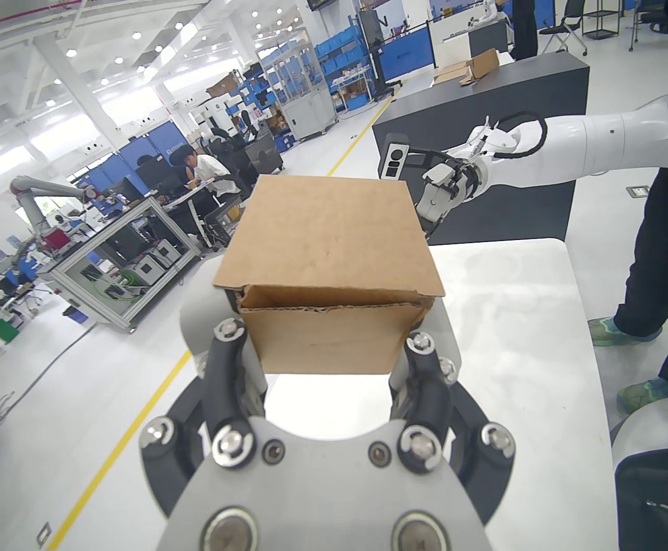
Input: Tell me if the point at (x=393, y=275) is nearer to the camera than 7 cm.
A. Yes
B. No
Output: B
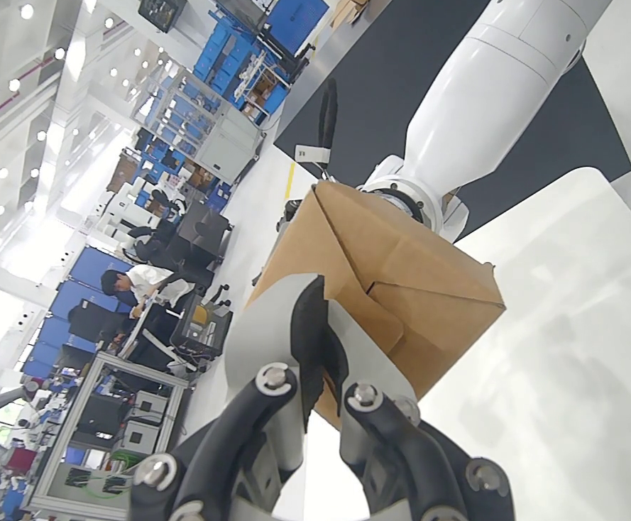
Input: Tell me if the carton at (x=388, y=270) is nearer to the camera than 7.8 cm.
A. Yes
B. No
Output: B
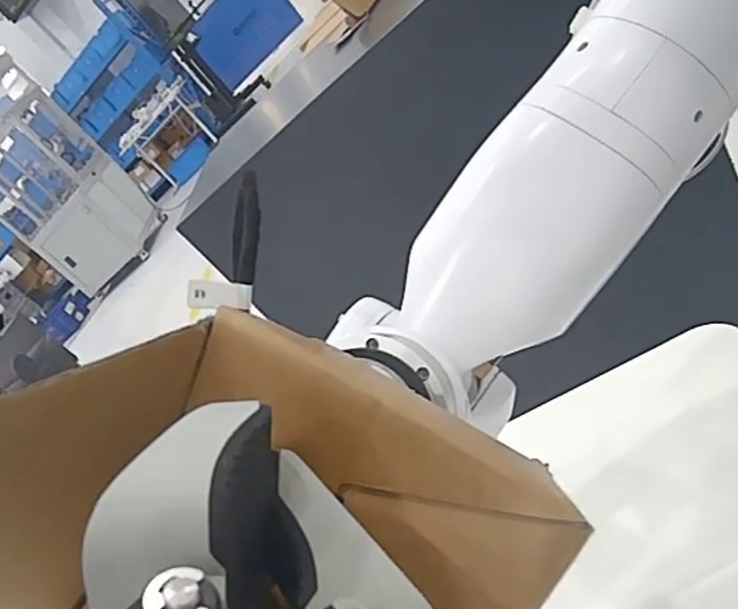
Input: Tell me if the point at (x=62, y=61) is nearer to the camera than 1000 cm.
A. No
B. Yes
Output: B
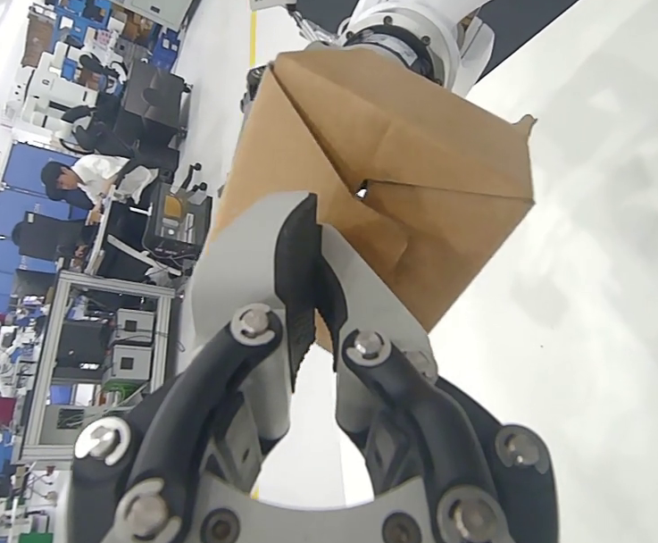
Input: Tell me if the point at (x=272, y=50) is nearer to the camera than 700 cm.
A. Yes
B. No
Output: A
